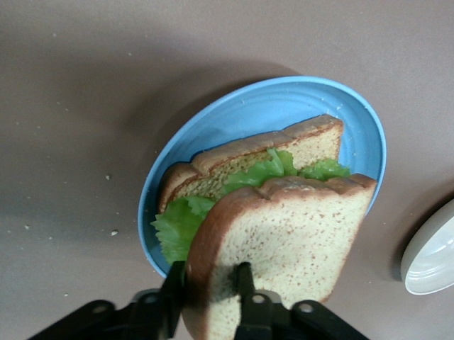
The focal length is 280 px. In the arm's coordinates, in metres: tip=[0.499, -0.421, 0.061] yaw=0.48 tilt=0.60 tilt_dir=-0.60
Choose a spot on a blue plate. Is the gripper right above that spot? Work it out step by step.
Blue plate: pixel (273, 104)
Going straight down, the gripper lands at: (212, 276)
Offset right in the picture ≈ 0.064 m
Offset up in the picture ≈ 0.076 m
Picture right, in the arm's axes = (cos(yaw), sin(yaw)) = (cos(0.48), sin(0.48)) = (0.887, 0.462)
Picture up, in the arm's axes = (-sin(yaw), cos(yaw)) = (-0.462, 0.887)
Move = offset right · picture right + offset up · picture up = 0.064 · (0.887, 0.462) + 0.076 · (-0.462, 0.887) = (0.022, 0.097) m
Goal = tip + move = (0.499, -0.421) + (0.022, 0.097) = (0.521, -0.324) m
Distance to move = √(0.022² + 0.097²) = 0.099 m
Lined up (within 0.02 m)? 0.099 ≥ 0.02, so no
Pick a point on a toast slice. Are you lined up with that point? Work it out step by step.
Toast slice: pixel (294, 226)
Going straight down, the gripper lands at: (212, 276)
Offset right in the picture ≈ 0.050 m
Offset up in the picture ≈ 0.029 m
Picture right, in the arm's axes = (cos(yaw), sin(yaw)) = (cos(0.48), sin(0.48)) = (0.887, 0.462)
Picture up, in the arm's axes = (-sin(yaw), cos(yaw)) = (-0.462, 0.887)
Move = offset right · picture right + offset up · picture up = 0.050 · (0.887, 0.462) + 0.029 · (-0.462, 0.887) = (0.031, 0.049) m
Goal = tip + move = (0.499, -0.421) + (0.031, 0.049) = (0.530, -0.372) m
Distance to move = √(0.031² + 0.049²) = 0.058 m
Lined up (within 0.02 m)? 0.058 ≥ 0.02, so no
